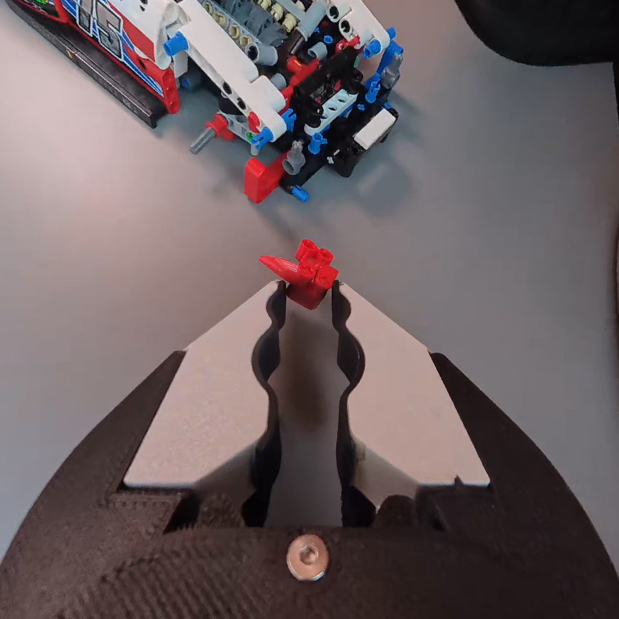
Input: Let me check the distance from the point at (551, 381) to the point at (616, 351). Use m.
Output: 0.048 meters
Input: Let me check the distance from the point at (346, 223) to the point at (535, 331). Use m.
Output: 0.115 meters
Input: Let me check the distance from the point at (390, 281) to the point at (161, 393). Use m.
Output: 0.126 meters
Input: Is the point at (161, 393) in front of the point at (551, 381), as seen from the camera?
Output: Yes
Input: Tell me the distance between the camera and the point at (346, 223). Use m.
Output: 0.182 meters
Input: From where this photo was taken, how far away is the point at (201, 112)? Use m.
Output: 0.185 meters
